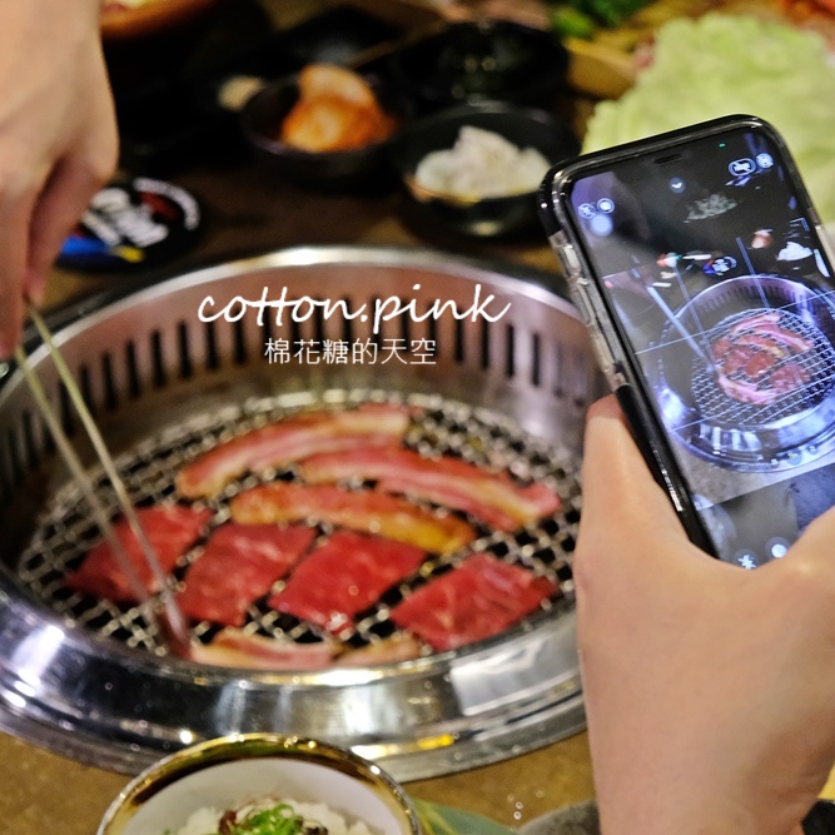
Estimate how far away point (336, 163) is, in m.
1.22
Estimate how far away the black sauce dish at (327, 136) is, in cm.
124.1
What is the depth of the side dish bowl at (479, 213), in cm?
119.9
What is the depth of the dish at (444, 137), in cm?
119.9
